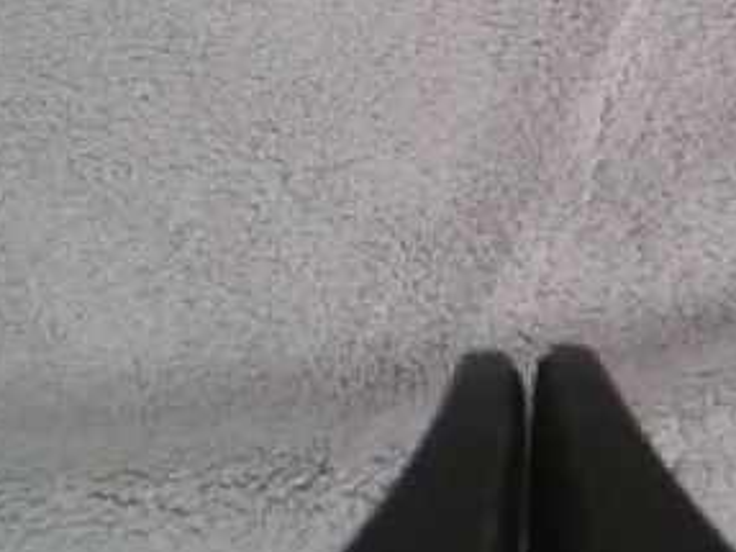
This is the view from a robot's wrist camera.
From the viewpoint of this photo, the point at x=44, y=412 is 9 inches away.
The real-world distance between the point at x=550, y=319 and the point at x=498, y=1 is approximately 2 inches.
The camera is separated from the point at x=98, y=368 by 8 inches.
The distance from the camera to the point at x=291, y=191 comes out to 8 inches.
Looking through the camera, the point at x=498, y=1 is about 8 inches away.
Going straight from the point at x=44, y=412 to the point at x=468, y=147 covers 3 inches.
